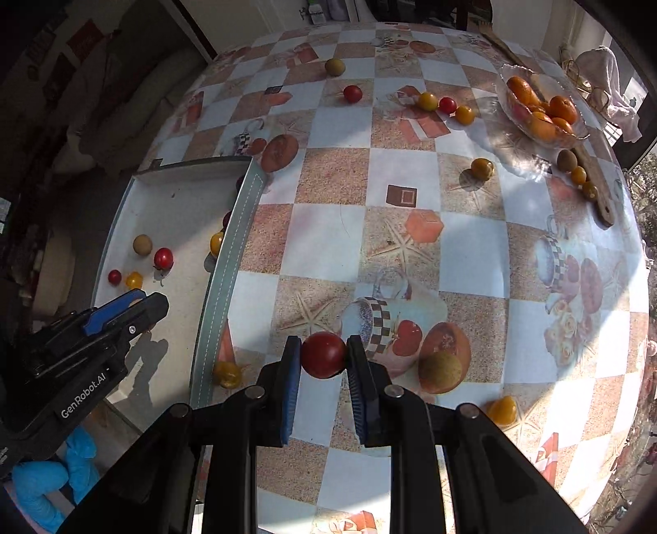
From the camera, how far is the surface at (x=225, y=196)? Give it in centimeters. ~23.9 centimeters
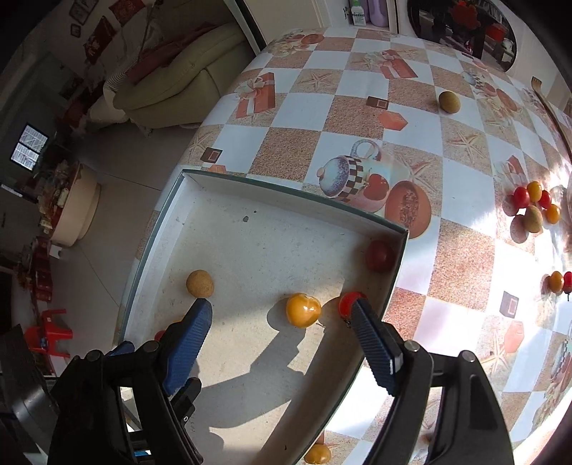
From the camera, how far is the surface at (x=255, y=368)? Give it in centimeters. ~16.0 centimeters
